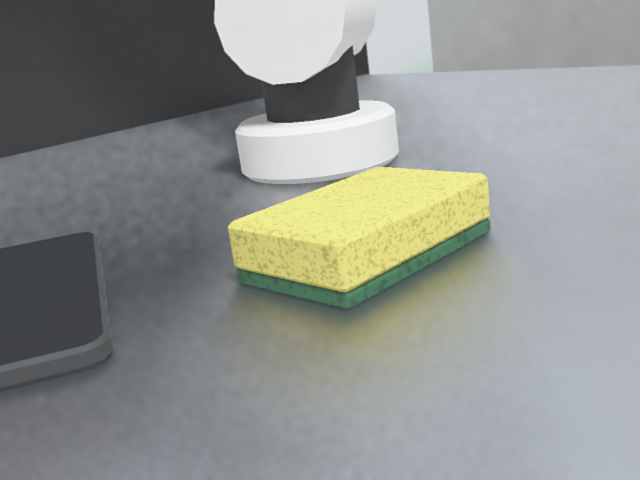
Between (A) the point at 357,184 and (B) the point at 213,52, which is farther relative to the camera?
(B) the point at 213,52

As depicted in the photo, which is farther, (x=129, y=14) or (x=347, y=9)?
(x=129, y=14)

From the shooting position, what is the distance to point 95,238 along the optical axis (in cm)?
37.1

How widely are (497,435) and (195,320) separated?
130 millimetres

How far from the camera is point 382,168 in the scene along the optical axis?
35.4 cm

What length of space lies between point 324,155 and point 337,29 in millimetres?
74

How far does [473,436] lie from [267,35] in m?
0.320

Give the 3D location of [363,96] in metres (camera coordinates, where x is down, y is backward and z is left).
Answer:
(-0.160, -0.832, -0.049)

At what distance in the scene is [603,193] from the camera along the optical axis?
0.358 meters

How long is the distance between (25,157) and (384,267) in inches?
21.70

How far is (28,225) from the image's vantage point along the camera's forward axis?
0.449 metres

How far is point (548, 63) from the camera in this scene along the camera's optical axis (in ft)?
13.221

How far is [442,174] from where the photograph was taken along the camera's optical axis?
0.327 meters

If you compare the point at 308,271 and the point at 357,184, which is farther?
the point at 357,184

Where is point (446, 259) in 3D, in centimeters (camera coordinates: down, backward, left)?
(0.8, -29.9, -5.1)

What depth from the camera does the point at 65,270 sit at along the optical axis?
32.4 centimetres

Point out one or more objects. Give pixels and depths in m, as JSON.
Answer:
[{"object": "sponge", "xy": [359, 233], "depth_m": 0.263}]

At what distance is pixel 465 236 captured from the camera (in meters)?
0.310
